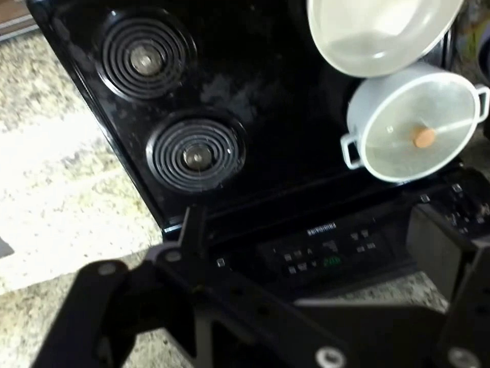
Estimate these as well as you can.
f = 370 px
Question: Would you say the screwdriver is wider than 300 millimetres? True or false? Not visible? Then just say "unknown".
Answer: unknown

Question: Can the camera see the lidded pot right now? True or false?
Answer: true

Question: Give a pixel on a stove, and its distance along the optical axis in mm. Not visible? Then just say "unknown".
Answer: (289,138), 848 millimetres

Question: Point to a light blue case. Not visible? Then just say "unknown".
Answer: unknown

